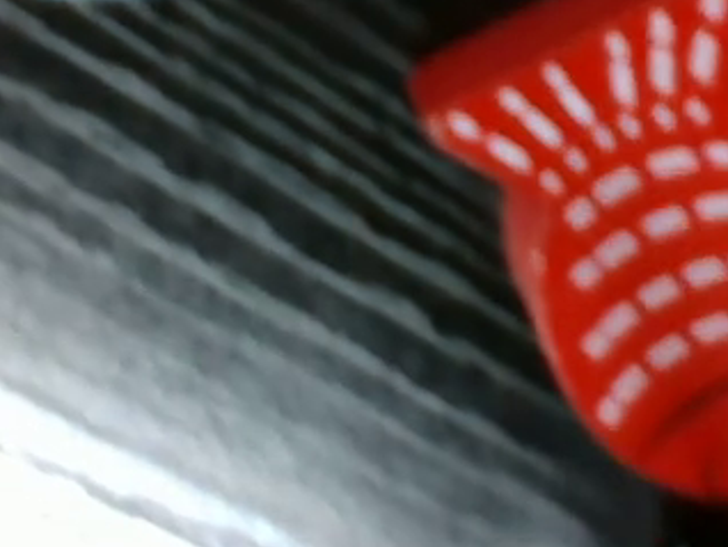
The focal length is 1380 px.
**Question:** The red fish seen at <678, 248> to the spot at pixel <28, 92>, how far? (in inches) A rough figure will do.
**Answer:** ~2 in.

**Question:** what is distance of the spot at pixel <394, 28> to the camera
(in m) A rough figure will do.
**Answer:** ~0.10 m.

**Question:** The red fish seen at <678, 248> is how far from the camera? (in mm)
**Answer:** ~92 mm.

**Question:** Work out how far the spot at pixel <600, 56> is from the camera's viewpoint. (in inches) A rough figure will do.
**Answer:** ~3 in.

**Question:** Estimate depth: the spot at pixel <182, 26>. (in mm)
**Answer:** ~99 mm.

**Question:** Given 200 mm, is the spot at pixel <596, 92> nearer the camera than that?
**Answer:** Yes.

